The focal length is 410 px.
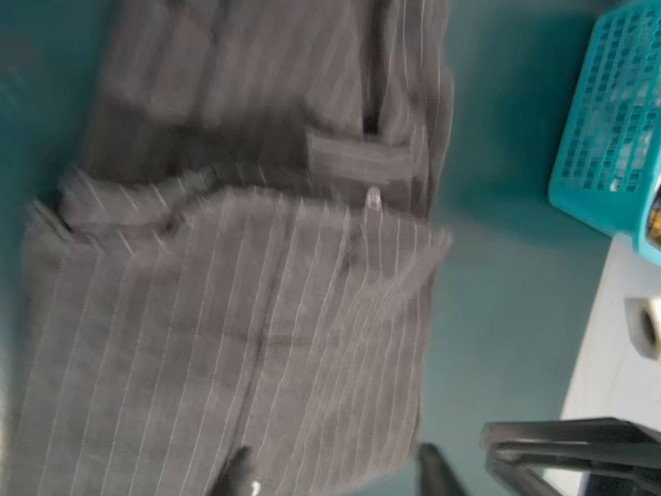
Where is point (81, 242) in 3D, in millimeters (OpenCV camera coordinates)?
(-99, -2, 164)

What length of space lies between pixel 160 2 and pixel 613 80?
40.2 centimetres

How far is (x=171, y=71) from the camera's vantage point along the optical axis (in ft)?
0.63

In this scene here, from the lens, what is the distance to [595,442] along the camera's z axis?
0.21 m

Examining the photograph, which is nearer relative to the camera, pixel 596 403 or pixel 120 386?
pixel 120 386

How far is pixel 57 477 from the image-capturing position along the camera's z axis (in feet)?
0.60

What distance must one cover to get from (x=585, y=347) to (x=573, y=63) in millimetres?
393

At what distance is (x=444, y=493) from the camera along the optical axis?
80mm

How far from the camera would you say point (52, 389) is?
0.18m

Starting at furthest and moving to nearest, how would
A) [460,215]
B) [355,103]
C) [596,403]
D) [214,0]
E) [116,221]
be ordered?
[596,403] > [460,215] > [355,103] > [214,0] > [116,221]

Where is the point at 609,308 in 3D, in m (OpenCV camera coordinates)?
(0.413, 0.083, 0.594)

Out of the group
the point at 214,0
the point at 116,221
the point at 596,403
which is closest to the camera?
the point at 116,221

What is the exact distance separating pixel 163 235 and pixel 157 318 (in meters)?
0.04

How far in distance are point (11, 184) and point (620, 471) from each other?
30.4cm

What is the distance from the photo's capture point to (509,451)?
22.6 cm

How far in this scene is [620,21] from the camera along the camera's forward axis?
0.39 metres

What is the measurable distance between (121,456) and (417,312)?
0.635ft

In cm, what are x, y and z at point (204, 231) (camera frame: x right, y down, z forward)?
(-5.6, -0.7, 18.3)

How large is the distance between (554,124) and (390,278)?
296mm

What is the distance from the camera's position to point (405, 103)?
284mm

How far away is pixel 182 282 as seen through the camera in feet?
0.61

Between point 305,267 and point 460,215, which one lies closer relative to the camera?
point 305,267

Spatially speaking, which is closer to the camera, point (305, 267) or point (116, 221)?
point (116, 221)
